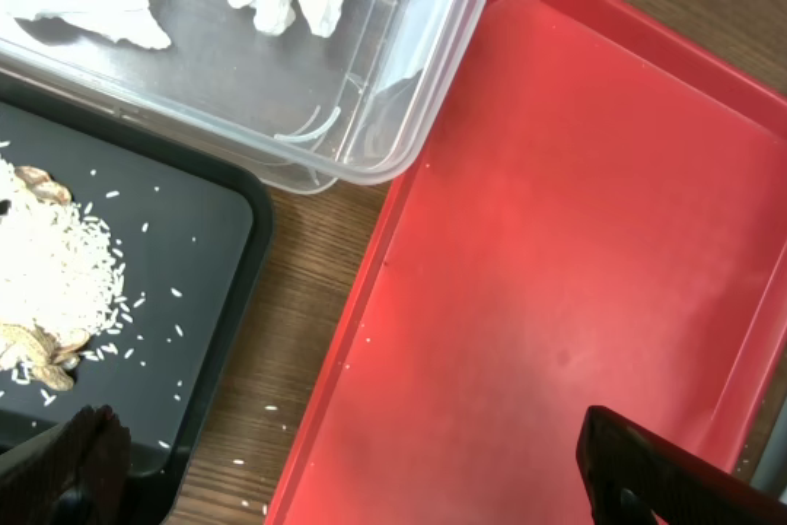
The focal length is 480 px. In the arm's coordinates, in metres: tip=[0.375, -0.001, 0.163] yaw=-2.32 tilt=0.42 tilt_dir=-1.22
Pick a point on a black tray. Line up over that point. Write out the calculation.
Black tray: pixel (209, 206)
Spot straight below the gripper: (291, 298)
Error right in the picture: about -0.043 m
Error up in the picture: about 0.051 m
Picture right, in the arm's axes = (cos(yaw), sin(yaw)) = (cos(-2.32), sin(-2.32)) = (-0.681, -0.732)
Picture up, in the arm's axes = (-sin(yaw), cos(yaw)) = (0.732, -0.681)
Move = error right * picture right + error up * picture up = -0.043 * (-0.681, -0.732) + 0.051 * (0.732, -0.681) = (0.067, -0.003) m
New position = tip + move = (0.375, -0.001) + (0.067, -0.003) = (0.442, -0.004) m
Length of the move = sqrt(0.067^2 + (-0.003)^2) = 0.067 m
Already lined up (within 0.02 m)? 0.067 >= 0.02, so no
